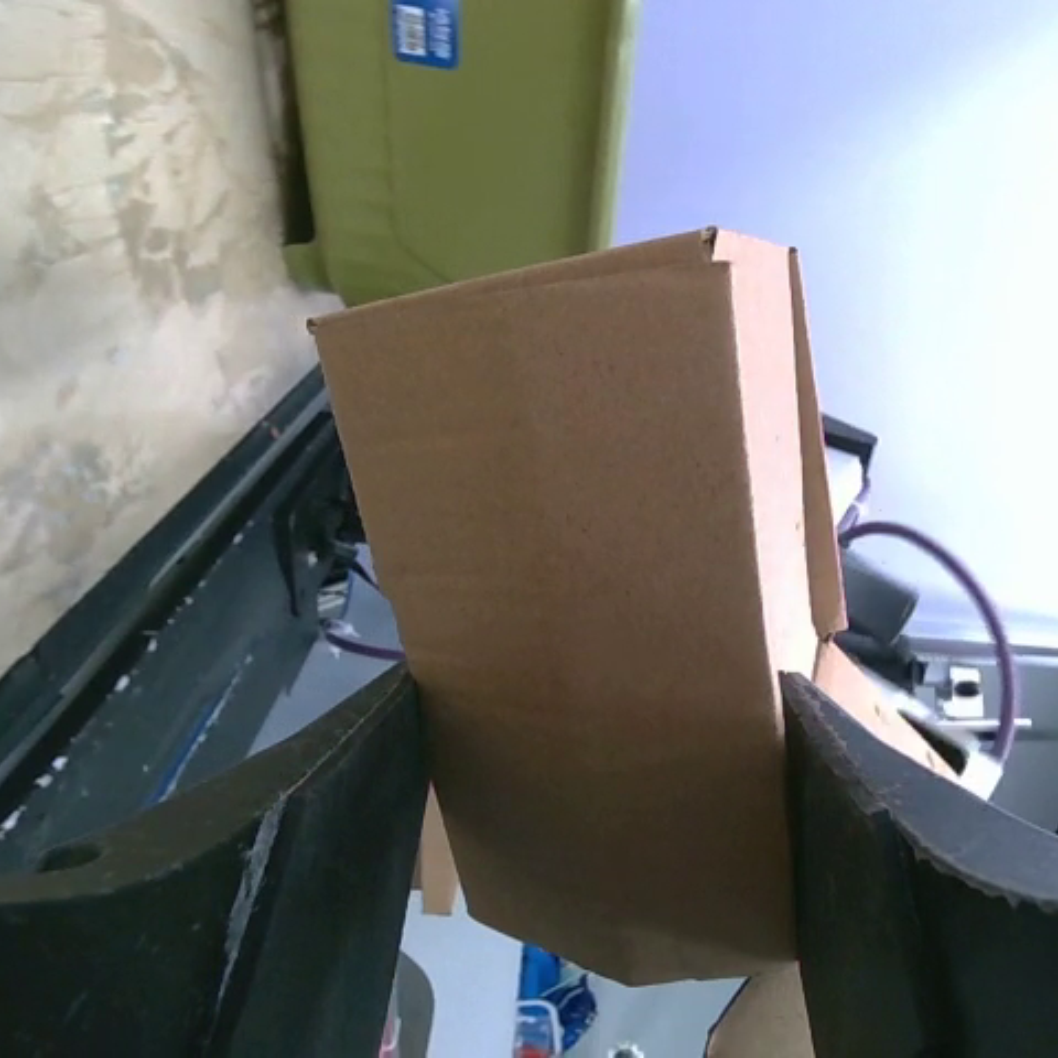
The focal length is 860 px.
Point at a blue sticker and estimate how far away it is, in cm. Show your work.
Position in the image: (437, 45)
Endpoints: (393, 34), (457, 34)
Size in the image = 457 − 393 = 64 px
Actual size ≈ 2.7 cm
Distance = focal length × actual size / size in the image = 860 × 2.7 / 64 = 36.3 cm
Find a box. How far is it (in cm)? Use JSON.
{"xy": [583, 435], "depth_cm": 10.1}
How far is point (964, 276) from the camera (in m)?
0.793
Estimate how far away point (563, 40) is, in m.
0.355
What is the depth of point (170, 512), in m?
0.347
